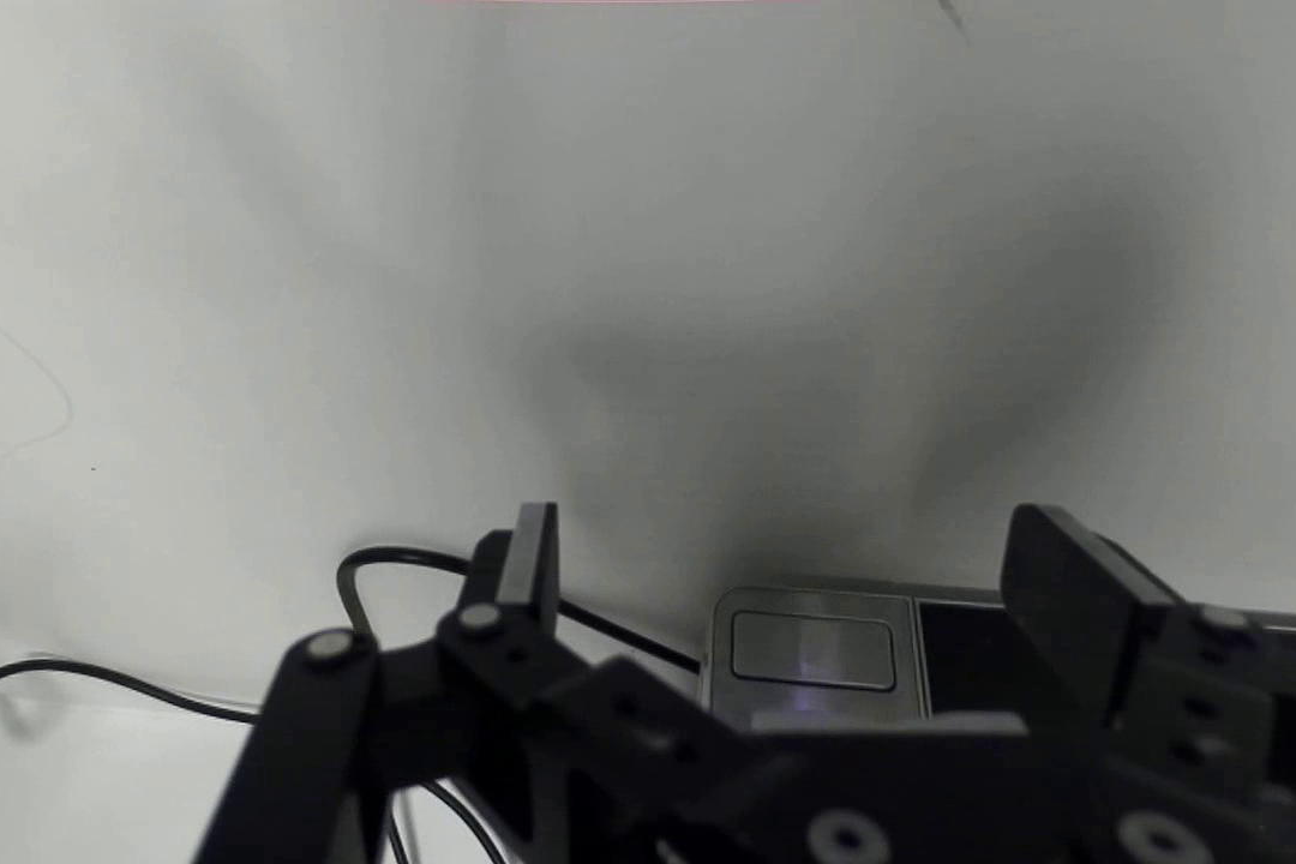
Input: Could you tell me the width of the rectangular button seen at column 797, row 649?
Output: 1.0 inches
